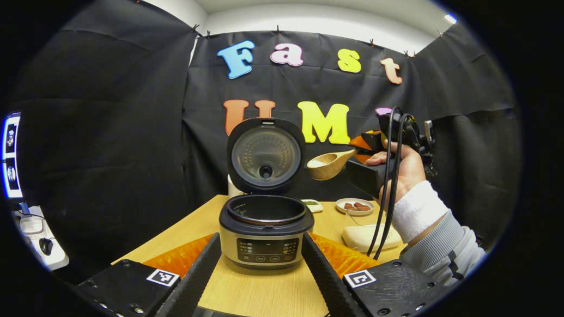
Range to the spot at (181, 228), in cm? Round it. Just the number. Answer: 48
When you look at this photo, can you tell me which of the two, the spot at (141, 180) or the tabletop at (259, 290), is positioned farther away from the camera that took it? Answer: spot at (141, 180)
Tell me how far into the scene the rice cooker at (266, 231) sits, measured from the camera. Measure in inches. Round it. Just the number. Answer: 13
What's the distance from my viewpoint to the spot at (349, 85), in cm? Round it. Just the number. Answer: 107
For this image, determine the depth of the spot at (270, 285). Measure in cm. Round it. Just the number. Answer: 28
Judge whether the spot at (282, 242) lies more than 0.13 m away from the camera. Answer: Yes.
